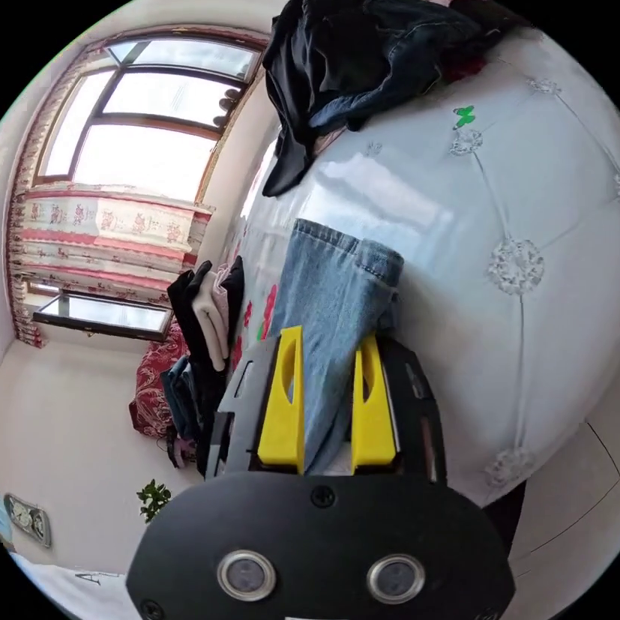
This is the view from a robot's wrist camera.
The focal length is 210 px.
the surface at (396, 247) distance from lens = 16.9 centimeters
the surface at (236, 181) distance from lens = 154.7 centimeters
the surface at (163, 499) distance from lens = 61.8 centimeters
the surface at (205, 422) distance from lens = 75.1 centimeters
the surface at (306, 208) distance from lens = 37.7 centimeters
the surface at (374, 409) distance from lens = 6.9 centimeters
